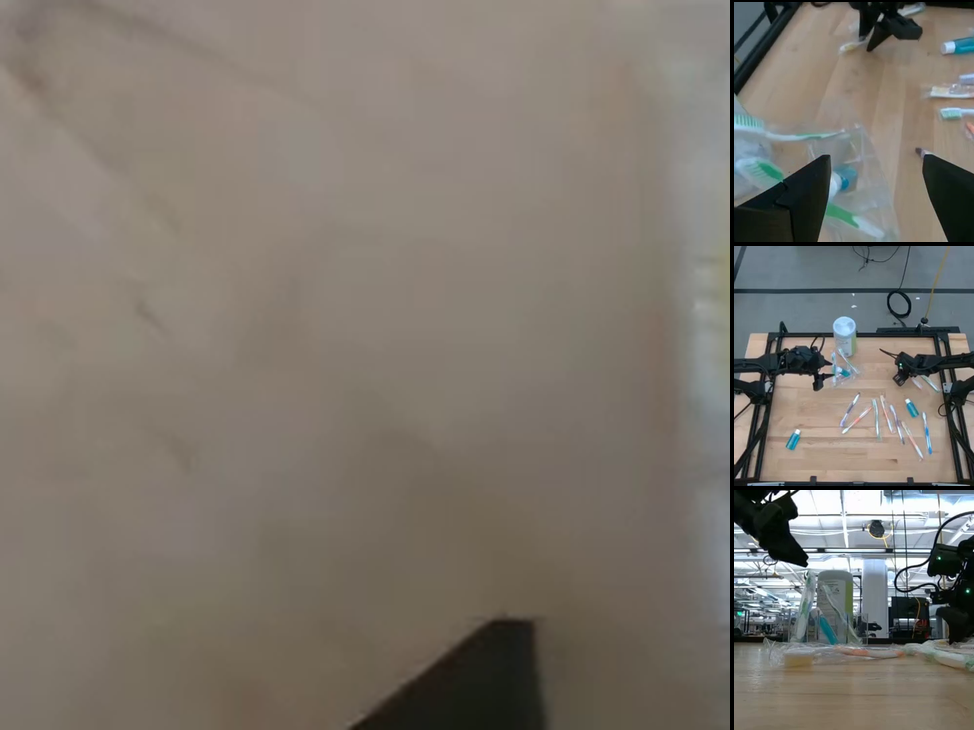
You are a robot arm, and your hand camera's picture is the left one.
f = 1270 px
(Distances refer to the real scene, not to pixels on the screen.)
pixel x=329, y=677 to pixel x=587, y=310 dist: 1.4 in
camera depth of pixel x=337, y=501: 4.0 in
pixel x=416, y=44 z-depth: 4.1 in
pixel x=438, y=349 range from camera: 4.0 in
